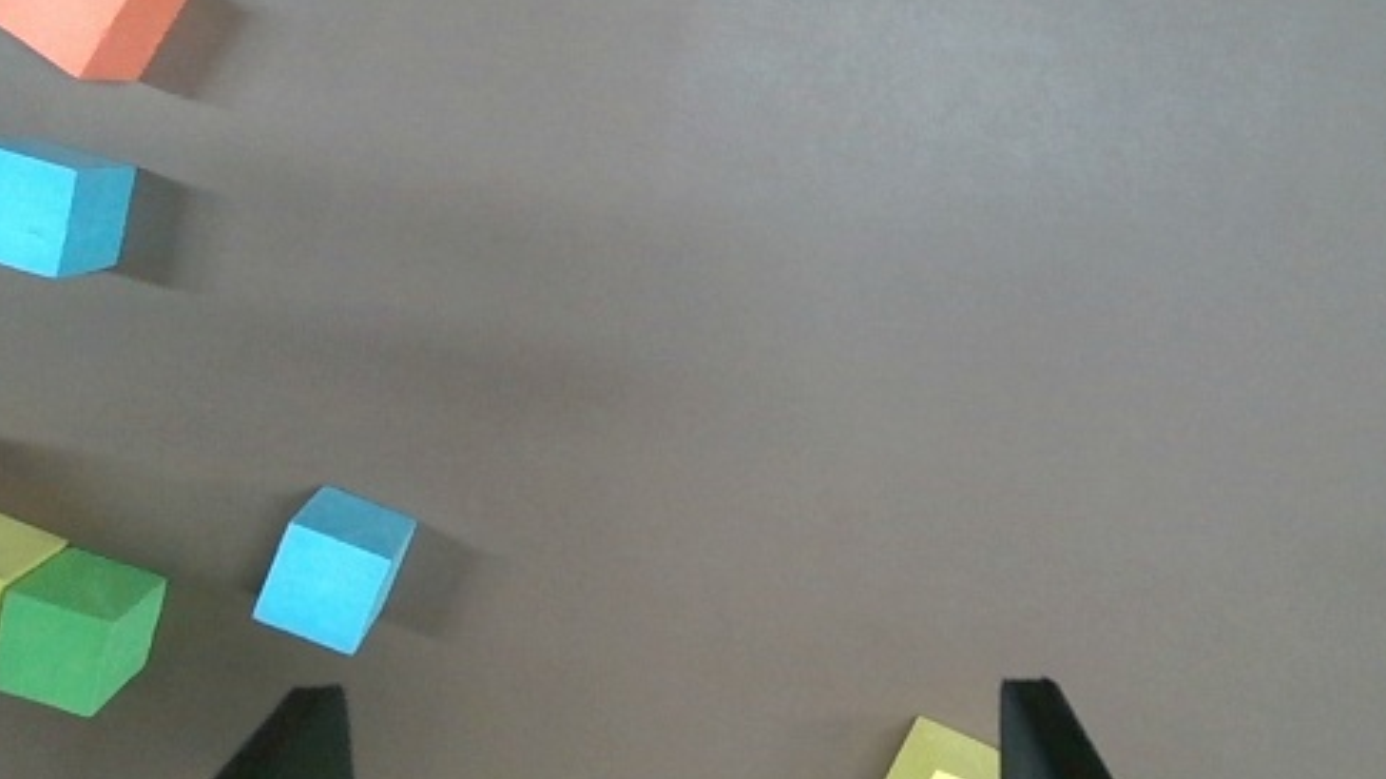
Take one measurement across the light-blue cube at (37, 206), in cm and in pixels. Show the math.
Physical span ≈ 6.7 cm
Edges: (24, 270), (50, 144)
Apparent span = √((50 − 24)² + (270 − 144)²) = 129 px
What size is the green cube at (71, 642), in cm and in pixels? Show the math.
Physical span ≈ 8.4 cm
Edges: (52, 707), (97, 556)
Apparent span = √((97 − 52)² + (707 − 556)²) = 158 px
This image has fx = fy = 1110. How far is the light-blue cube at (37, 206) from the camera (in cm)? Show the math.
Depth = focal length × physical span ÷ apparent span = 1110 × 6.7 ÷ 129 = 57.7 cm
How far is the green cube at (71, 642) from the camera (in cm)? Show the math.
Depth = focal length × physical span ÷ apparent span = 1110 × 8.4 ÷ 158 = 59.0 cm
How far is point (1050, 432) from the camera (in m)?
0.656
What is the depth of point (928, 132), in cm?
62.5
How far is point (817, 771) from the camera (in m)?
0.689
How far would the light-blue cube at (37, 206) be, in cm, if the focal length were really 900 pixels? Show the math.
Depth = focal length × physical span ÷ apparent span = 900 × 6.7 ÷ 129 = 46.7 cm
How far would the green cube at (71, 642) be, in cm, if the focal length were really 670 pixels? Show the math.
Depth = focal length × physical span ÷ apparent span = 670 × 8.4 ÷ 158 = 35.6 cm
